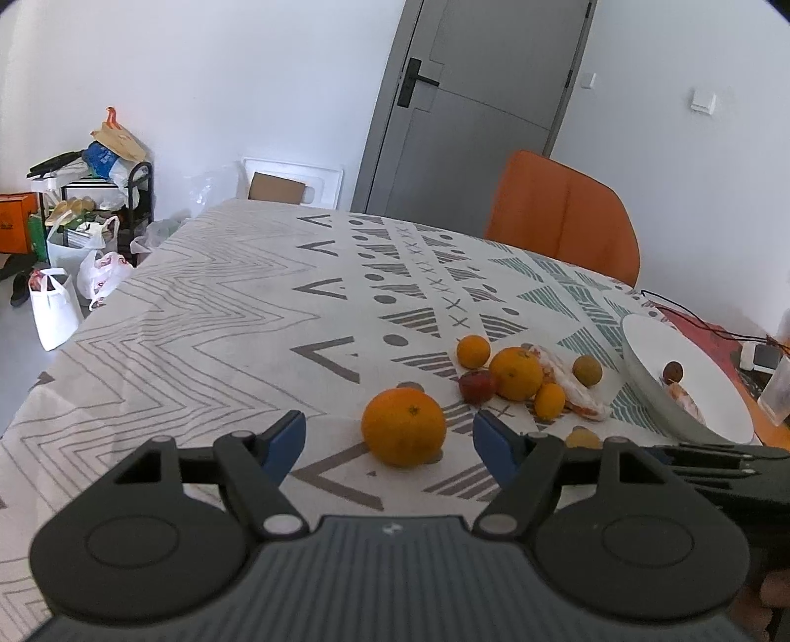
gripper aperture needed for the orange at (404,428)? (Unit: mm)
43 millimetres
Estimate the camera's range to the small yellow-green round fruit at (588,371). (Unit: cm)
28.2 centimetres
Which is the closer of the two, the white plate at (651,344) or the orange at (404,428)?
the orange
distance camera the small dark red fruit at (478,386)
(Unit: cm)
23.2 centimetres
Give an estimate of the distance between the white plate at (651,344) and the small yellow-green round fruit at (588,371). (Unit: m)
0.161 metres
